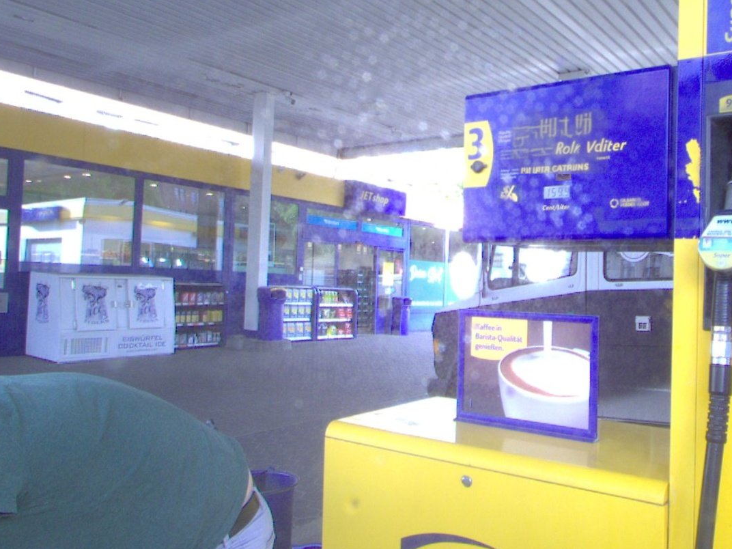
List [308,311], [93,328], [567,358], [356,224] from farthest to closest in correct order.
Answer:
[356,224]
[308,311]
[93,328]
[567,358]

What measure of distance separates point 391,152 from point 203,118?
462 cm

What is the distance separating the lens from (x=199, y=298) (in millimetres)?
12212

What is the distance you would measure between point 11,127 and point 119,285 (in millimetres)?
2586

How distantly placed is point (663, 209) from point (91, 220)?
54.2 ft

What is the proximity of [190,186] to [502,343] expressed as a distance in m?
8.32

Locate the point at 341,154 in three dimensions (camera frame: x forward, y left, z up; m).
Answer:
(17.89, 0.61, 3.05)

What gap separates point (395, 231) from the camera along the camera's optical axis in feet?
56.6

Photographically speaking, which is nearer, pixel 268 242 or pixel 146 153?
pixel 146 153

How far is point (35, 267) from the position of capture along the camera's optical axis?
35.0ft

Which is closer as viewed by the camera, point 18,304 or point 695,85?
point 695,85

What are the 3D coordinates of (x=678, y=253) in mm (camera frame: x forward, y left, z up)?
(1129, -553, 35)

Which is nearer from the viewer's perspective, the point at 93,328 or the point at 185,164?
the point at 93,328

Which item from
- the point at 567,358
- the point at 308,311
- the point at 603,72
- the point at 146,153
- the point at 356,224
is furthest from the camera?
the point at 356,224

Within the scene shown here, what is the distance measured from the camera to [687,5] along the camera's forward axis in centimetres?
110

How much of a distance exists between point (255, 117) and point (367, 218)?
5.61 m

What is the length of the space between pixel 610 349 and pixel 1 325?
8.78 meters

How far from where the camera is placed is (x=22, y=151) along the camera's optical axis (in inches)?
413

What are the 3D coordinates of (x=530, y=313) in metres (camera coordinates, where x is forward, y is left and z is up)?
(5.76, -1.45, -0.33)

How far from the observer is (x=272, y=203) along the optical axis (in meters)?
12.9

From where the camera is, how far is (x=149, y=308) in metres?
11.0

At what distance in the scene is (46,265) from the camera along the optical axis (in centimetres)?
1081

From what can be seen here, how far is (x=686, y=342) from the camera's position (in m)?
4.86
